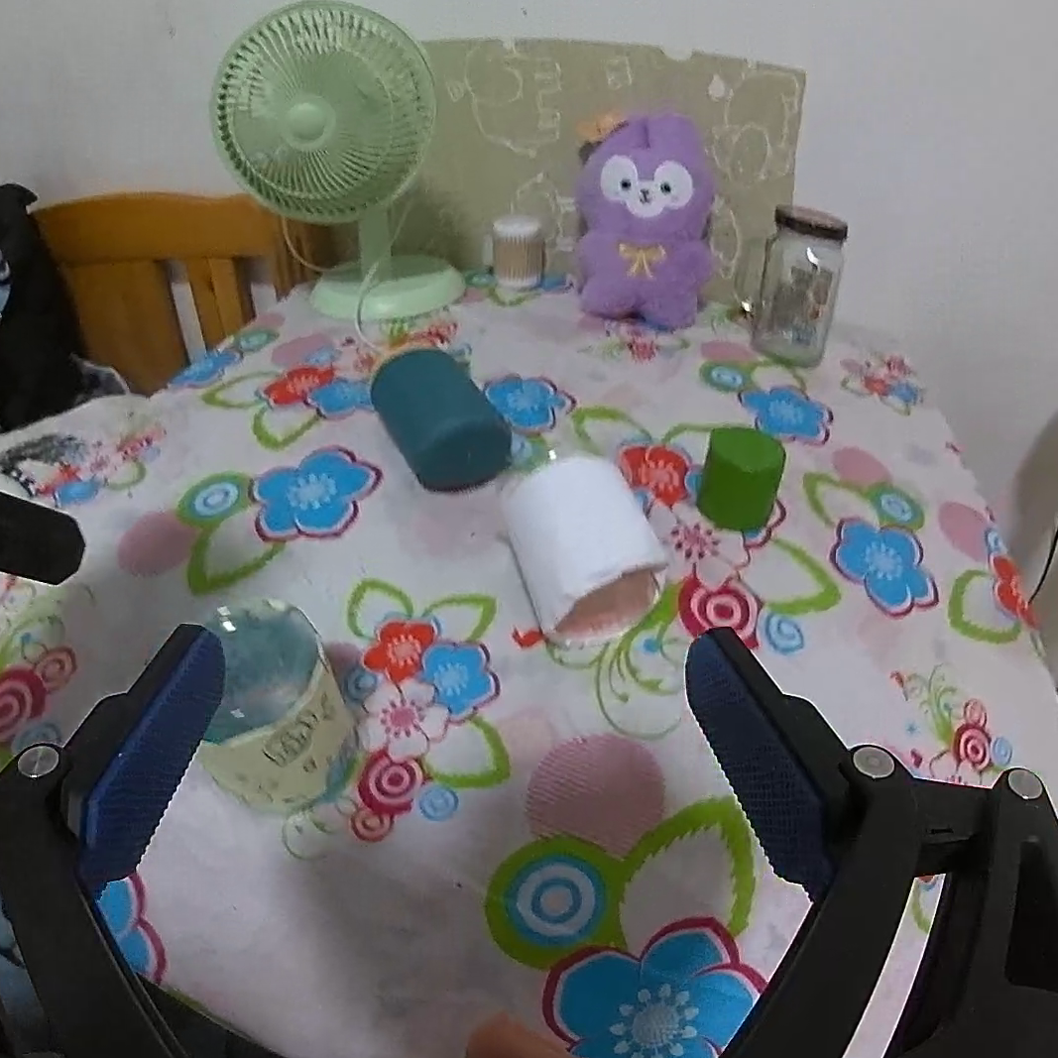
distance from the dark teal cylinder located at x=445, y=427 to the purple plush toy located at x=644, y=195 (cm) = 35.0
true distance the pale green fan located at x=323, y=96 to the small pale container located at x=803, y=262 (cm) = 44.4
